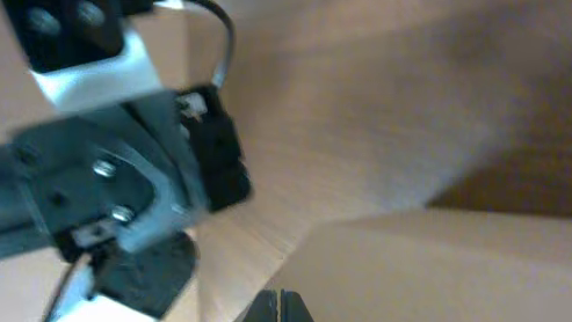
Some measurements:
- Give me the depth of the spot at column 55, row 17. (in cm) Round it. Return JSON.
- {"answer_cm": 16}
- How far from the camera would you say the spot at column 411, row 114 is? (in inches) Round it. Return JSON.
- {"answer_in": 12}
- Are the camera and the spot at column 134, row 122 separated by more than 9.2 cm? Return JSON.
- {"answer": true}
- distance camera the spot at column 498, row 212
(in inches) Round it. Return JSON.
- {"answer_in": 10}
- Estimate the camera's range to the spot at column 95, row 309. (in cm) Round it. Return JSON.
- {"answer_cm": 25}
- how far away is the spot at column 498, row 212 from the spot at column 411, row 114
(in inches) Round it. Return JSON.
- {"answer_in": 4}
